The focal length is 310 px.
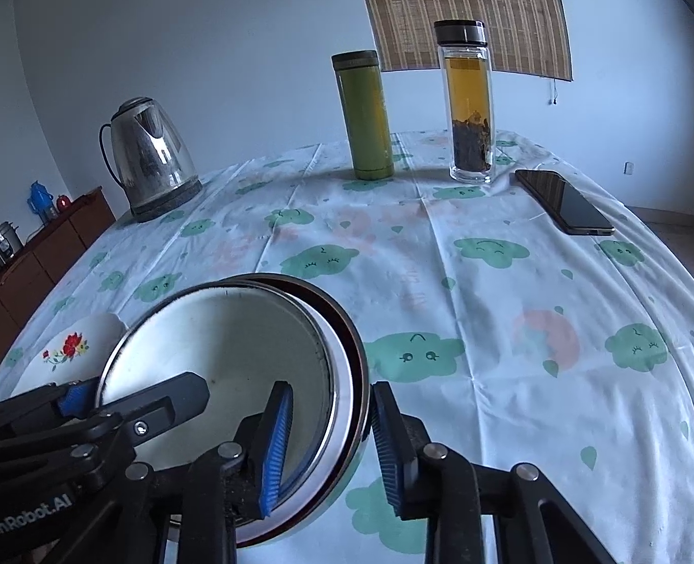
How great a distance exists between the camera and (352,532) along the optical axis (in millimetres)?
108

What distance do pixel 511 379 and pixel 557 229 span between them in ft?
0.642

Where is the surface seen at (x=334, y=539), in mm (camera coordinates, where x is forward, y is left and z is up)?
(106, 4, -115)

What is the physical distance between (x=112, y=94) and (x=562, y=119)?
2784 mm

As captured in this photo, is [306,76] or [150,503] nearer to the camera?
[150,503]

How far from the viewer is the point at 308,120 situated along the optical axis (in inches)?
60.35

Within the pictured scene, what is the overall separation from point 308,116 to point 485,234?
1.546 metres

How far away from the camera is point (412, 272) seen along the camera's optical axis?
244 millimetres

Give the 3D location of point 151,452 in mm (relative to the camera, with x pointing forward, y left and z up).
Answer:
(110, 92, -79)

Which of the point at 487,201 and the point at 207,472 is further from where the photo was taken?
the point at 487,201

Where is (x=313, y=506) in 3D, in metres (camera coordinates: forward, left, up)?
(0.079, 0.010, -0.070)

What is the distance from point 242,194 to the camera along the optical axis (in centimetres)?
46.9

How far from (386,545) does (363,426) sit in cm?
7.1

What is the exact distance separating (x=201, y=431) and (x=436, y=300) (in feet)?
0.563

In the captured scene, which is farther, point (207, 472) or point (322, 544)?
point (322, 544)

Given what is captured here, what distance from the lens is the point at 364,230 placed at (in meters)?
0.305

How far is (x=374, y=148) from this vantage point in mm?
395

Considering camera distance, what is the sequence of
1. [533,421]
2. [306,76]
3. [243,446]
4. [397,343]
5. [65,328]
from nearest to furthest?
[243,446] → [533,421] → [397,343] → [65,328] → [306,76]

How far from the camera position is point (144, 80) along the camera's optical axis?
130.7 centimetres

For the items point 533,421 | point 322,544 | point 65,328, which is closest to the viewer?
point 322,544

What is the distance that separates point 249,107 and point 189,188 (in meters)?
1.256

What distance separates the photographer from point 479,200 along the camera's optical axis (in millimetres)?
326

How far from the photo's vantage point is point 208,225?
15.59 inches
